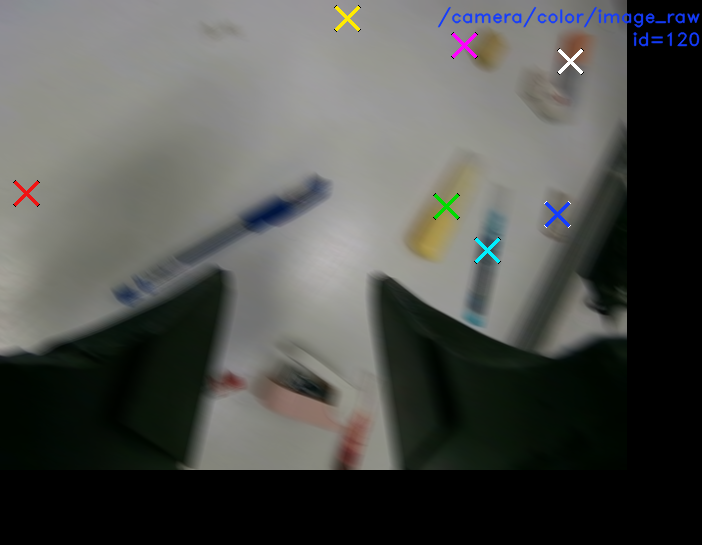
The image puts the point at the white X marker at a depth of 44.6 cm.
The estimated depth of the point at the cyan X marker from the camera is 37.0 cm.
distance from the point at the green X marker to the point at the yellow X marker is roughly 17.0 cm
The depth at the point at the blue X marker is 43.0 cm.
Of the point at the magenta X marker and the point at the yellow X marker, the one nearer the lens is the point at the yellow X marker.
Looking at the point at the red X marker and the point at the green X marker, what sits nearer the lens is the point at the red X marker.
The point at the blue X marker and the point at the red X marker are 48.3 cm apart.
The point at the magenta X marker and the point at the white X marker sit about 17.8 cm from each other.
